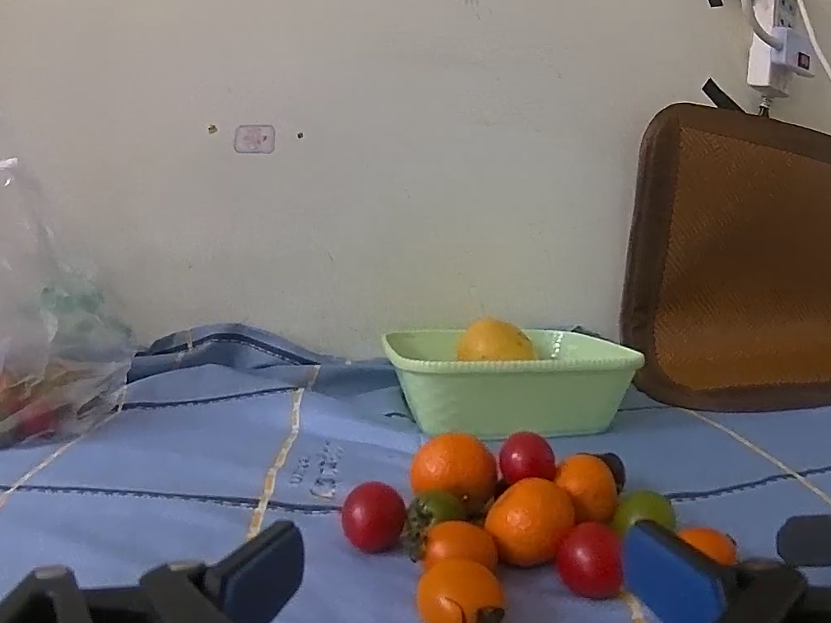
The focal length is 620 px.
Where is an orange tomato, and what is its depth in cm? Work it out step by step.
Position in the image: (531, 514)
Opposite edges: (503, 560), (553, 483)
Span in the image = √((553 - 503)² + (560 - 483)²) = 92 px
Real span ≈ 3.8 cm
Depth = focal length × real span / span in the image = 620 × 3.8 / 92 = 25.6 cm
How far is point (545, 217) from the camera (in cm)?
54.3
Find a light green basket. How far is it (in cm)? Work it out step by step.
Position in the image: (568, 392)
Opposite edges: (400, 383), (628, 385)
Span in the image = √((628 - 400)² + (385 - 383)²) = 228 px
Real span ≈ 15.0 cm
Depth = focal length × real span / span in the image = 620 × 15.0 / 228 = 40.8 cm
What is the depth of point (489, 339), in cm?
47.9
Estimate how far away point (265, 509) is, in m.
0.288
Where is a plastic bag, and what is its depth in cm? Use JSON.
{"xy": [20, 351], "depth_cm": 35.3}
